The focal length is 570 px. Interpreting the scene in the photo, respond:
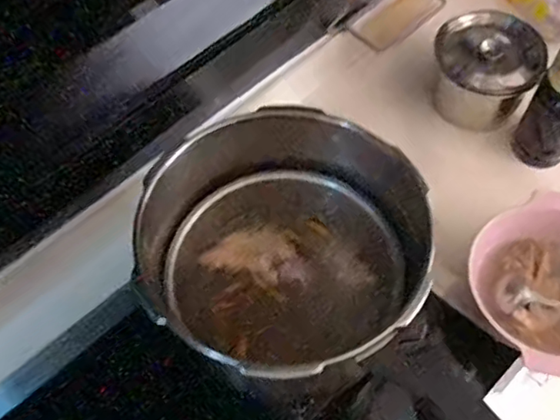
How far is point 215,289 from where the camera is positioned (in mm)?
574

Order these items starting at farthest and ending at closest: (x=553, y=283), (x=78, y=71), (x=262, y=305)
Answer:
(x=78, y=71) > (x=553, y=283) > (x=262, y=305)

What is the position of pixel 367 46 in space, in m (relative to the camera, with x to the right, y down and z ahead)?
(0.128, -0.228, 0.845)

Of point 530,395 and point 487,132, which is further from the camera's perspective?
point 487,132

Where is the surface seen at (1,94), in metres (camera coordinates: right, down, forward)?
(-0.342, -0.137, 0.783)

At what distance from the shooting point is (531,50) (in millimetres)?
805

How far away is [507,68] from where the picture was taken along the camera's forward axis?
811 millimetres

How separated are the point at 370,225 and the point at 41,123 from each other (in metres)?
0.48

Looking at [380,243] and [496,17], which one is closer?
[380,243]

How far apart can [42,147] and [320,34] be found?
0.41 metres

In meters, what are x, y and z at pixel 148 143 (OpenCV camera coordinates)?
(-0.183, -0.088, 0.863)

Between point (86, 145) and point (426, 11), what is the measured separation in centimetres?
53.0

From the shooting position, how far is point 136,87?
0.83 meters

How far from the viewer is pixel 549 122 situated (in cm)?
74.8

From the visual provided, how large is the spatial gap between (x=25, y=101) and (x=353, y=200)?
1.541 feet

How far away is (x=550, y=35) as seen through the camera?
34.12 inches

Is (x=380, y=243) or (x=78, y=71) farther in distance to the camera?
(x=78, y=71)

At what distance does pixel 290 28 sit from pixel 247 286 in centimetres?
39.3

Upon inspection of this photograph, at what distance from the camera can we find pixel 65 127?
827 millimetres

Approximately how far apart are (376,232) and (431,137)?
0.33m

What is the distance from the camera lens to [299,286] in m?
0.58

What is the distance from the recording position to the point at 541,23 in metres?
0.88

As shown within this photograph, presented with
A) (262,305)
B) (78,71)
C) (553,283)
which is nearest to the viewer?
(262,305)
